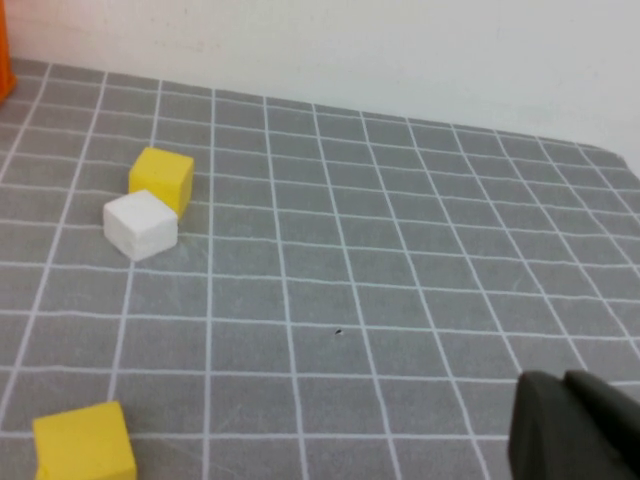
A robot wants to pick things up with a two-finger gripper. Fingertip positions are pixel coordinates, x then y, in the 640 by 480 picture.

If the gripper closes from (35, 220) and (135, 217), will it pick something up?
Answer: No

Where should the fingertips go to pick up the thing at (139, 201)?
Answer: [[119, 195], [187, 218]]

